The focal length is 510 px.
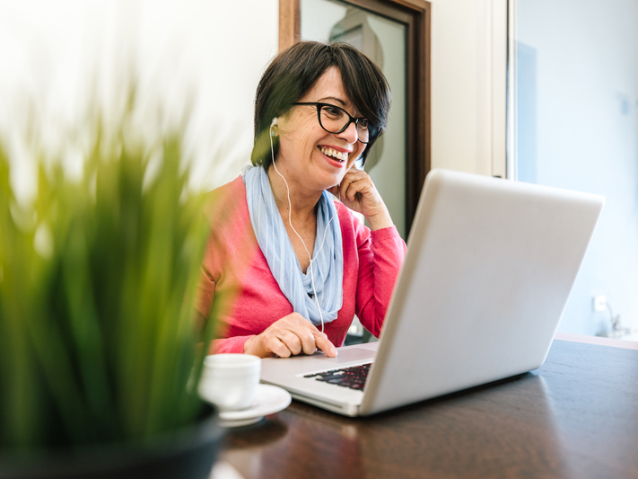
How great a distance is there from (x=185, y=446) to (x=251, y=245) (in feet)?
0.32

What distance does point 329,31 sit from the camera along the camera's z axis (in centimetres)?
243

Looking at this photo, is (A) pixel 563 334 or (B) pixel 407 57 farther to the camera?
(B) pixel 407 57

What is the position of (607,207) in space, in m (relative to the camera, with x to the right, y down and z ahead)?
(1.39, -0.16, 2.45)

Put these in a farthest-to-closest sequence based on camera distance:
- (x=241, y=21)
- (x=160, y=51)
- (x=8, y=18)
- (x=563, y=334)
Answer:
(x=241, y=21), (x=8, y=18), (x=563, y=334), (x=160, y=51)

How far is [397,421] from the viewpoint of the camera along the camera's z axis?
1.81 feet

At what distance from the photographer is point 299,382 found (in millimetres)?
668

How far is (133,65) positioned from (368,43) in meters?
2.59

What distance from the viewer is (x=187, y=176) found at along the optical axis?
0.23 metres

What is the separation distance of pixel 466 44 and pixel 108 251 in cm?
294

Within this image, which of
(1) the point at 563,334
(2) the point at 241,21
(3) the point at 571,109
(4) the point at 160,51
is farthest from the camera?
(3) the point at 571,109

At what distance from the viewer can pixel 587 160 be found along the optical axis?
253 cm

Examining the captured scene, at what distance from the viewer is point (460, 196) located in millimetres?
505

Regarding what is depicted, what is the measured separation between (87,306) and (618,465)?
1.49 ft

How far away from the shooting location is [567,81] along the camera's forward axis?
2588mm

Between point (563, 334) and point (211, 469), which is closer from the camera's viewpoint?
point (211, 469)

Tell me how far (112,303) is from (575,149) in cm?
276

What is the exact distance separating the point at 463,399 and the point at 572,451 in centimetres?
18

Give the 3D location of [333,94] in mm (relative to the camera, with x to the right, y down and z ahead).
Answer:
(38, -385, 1363)

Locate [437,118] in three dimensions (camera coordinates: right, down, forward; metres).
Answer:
(0.68, -0.69, 2.92)

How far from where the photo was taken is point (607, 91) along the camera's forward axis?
97.1 inches

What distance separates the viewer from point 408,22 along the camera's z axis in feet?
9.30

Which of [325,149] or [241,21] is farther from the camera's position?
[241,21]
